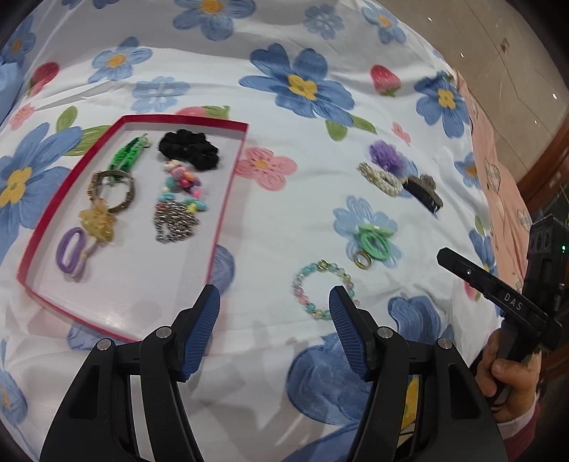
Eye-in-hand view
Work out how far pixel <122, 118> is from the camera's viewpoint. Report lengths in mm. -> Approximately 244 mm.
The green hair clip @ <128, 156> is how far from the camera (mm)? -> Approximately 217 mm.
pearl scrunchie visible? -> Yes.
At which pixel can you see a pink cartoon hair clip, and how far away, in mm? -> There isn't a pink cartoon hair clip in this view.
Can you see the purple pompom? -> Yes.
